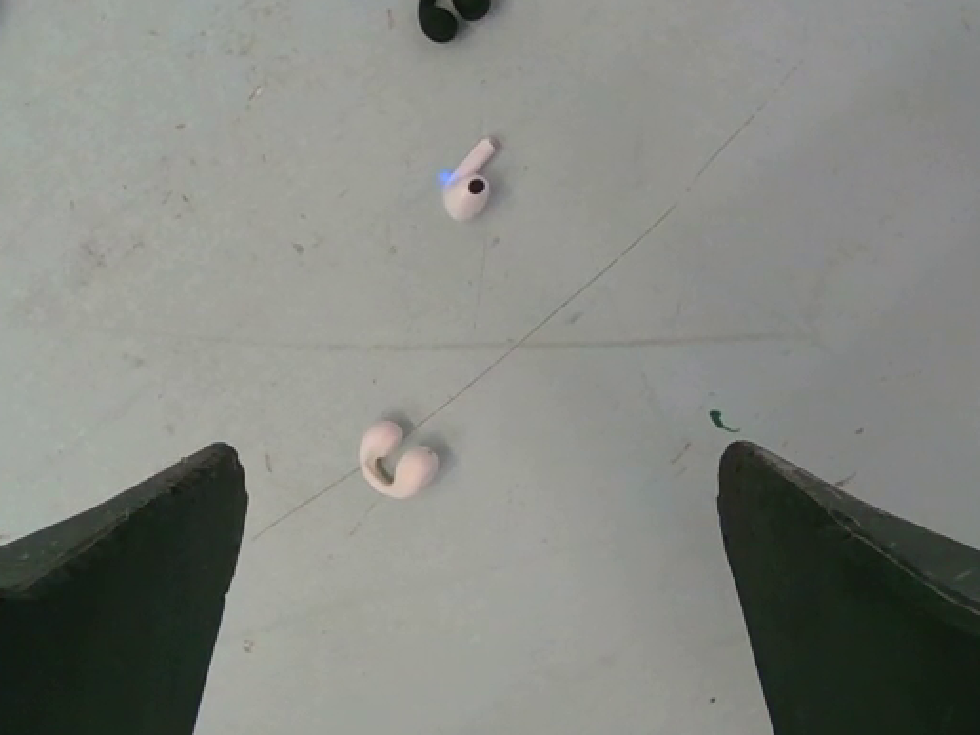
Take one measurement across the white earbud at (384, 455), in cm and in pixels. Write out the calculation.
Physical size ≈ 2.7 cm
Edges: (362, 438), (424, 486)
Size in the image = √((424 − 362)² + (486 − 438)²) = 78 px
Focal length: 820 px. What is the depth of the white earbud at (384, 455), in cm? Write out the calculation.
Depth = focal length × physical size / size in the image = 820 × 2.7 / 78 = 28.4 cm
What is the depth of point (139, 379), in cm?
28.4
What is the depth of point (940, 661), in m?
0.076
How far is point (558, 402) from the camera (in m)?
0.291
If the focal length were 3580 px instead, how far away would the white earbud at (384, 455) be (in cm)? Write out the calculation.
Depth = focal length × physical size / size in the image = 3580 × 2.7 / 78 = 123.9 cm
